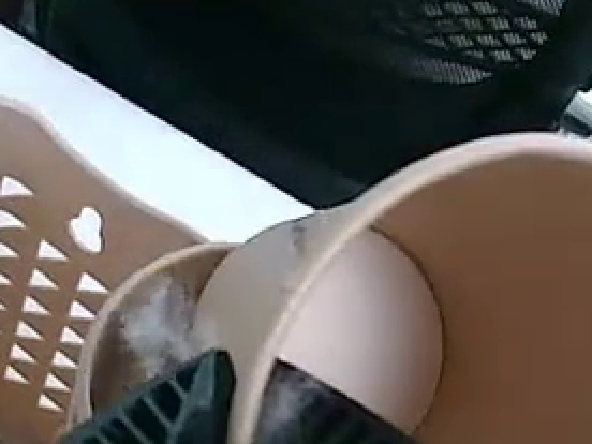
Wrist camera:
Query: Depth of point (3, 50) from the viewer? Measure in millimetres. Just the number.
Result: 505
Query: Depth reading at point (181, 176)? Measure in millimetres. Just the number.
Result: 504
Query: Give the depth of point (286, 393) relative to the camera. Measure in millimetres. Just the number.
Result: 123
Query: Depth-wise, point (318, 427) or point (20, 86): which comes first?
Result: point (318, 427)
